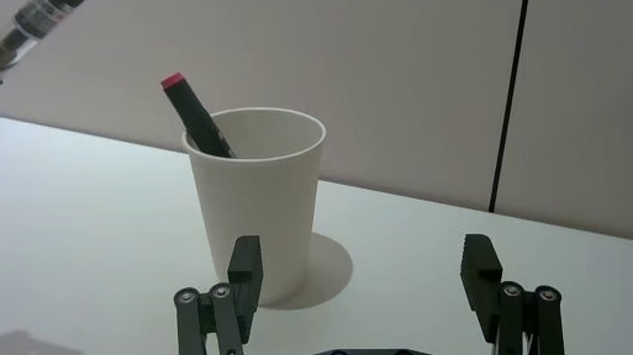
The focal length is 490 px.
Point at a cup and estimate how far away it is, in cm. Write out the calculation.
Position in the image: (259, 192)
Endpoints: (199, 196), (312, 211)
Size in pixels = √((312 - 199)² + (211 - 196)²) = 114 px
Actual size ≈ 7.0 cm
Depth = focal length × actual size / size in pixels = 490 × 7.0 / 114 = 30.1 cm
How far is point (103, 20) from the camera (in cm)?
52.3
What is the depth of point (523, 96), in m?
0.394
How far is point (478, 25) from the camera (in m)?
0.386
